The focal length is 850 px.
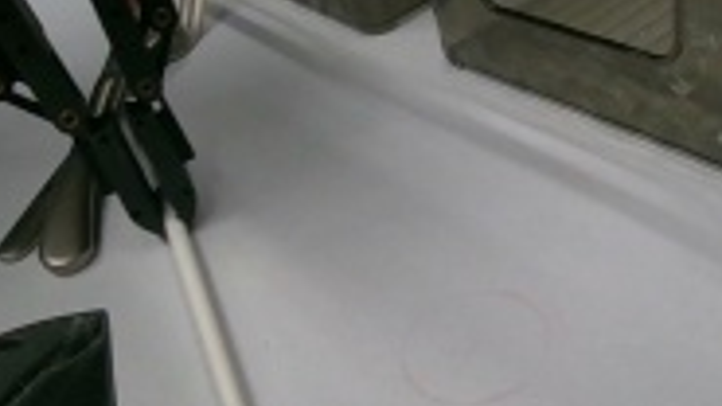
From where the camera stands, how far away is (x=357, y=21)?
0.372 metres

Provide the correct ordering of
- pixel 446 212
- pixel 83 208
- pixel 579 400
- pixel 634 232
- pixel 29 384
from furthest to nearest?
pixel 83 208
pixel 446 212
pixel 634 232
pixel 579 400
pixel 29 384

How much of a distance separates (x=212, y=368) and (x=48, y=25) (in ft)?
0.997

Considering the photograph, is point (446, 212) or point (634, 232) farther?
point (446, 212)

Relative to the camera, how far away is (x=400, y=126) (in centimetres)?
31.1

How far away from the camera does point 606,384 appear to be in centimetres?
19.8

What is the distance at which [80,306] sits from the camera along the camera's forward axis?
0.279 metres

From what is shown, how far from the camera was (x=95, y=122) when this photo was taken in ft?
0.947

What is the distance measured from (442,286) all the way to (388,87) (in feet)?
0.385

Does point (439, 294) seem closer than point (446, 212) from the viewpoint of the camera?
Yes

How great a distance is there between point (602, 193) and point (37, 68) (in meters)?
0.176

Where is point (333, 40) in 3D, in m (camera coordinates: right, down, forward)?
(-0.011, -0.070, 0.379)

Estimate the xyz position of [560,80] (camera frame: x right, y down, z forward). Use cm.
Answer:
(6.7, -4.1, 28.5)

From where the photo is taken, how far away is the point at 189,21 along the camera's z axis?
429mm

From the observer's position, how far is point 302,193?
296 millimetres

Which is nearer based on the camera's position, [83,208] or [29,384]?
[29,384]

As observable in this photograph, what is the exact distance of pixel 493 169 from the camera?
0.910 ft

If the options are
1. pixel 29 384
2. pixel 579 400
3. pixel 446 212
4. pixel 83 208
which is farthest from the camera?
pixel 83 208

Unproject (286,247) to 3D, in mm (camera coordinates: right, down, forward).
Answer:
(-23, 15, 274)

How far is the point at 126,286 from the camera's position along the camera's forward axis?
0.280m

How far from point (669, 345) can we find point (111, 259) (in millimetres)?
185

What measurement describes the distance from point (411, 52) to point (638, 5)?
0.300ft

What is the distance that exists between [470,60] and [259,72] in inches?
3.89
